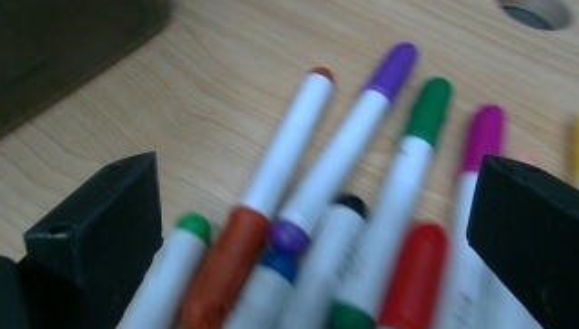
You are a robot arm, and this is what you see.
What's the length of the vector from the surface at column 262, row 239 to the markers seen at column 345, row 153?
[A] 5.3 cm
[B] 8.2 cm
[A] 5.3 cm

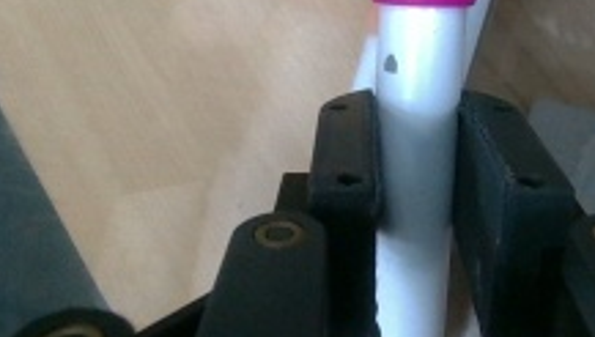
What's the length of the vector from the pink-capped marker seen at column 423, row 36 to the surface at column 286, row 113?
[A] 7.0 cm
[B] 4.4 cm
[A] 7.0 cm

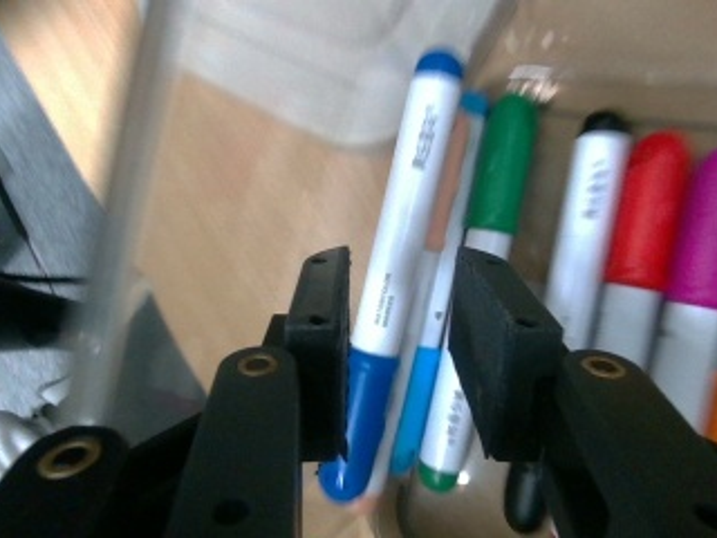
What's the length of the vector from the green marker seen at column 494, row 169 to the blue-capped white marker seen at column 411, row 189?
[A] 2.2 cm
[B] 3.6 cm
[B] 3.6 cm

